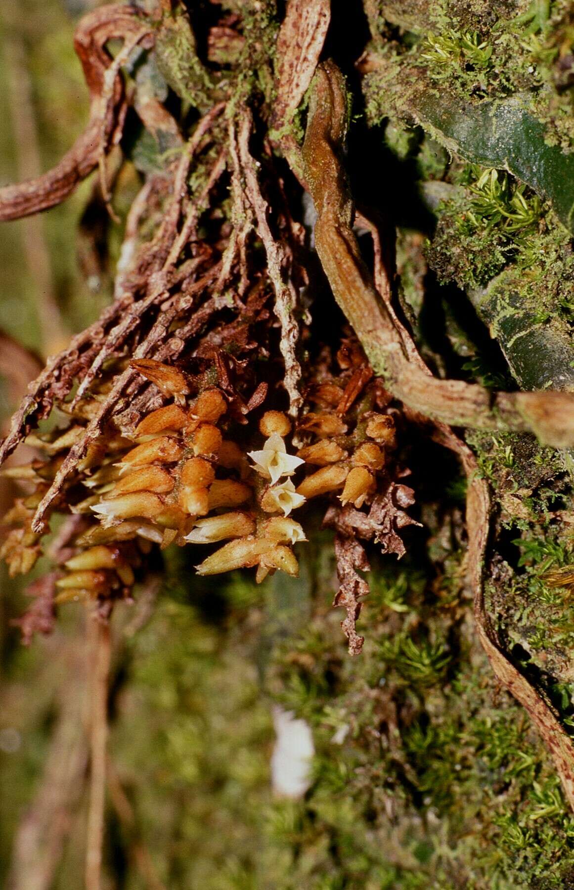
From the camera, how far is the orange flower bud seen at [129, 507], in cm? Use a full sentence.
The orange flower bud seen at [129, 507] is at a depth of 12.2 cm.

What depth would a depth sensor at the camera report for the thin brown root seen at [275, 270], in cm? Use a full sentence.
The thin brown root seen at [275, 270] lies at roughly 12.7 cm from the camera.

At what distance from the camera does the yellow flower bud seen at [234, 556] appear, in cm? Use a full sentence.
In this image, the depth of the yellow flower bud seen at [234, 556] is roughly 12.3 cm.

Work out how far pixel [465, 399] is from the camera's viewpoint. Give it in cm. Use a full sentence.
The z-distance from the camera to pixel [465, 399] is 10.8 cm.

